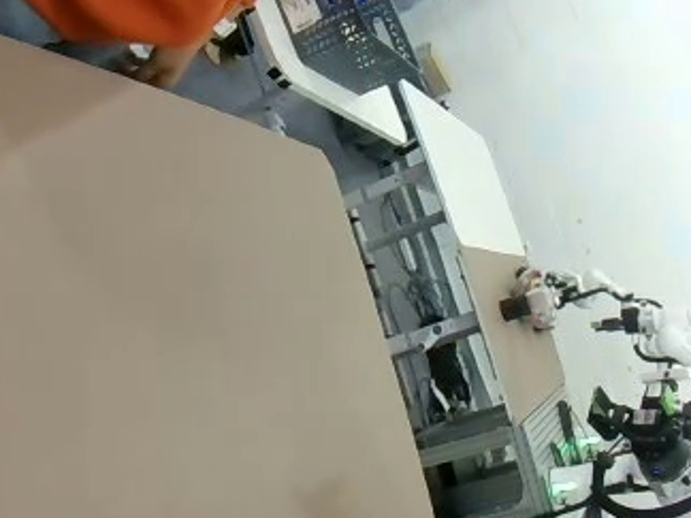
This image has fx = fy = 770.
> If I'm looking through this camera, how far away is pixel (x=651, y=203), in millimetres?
Estimated at 3914 mm.
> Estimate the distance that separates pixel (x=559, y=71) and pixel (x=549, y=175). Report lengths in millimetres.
Around 596 mm.
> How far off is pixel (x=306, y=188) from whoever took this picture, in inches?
Roughly 41.9 in from the viewpoint.
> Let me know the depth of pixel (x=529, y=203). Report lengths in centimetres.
I'd estimate 422.1 cm.
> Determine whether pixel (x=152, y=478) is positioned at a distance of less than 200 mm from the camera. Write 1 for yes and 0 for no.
0
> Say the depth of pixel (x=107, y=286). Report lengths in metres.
0.619 m from the camera.
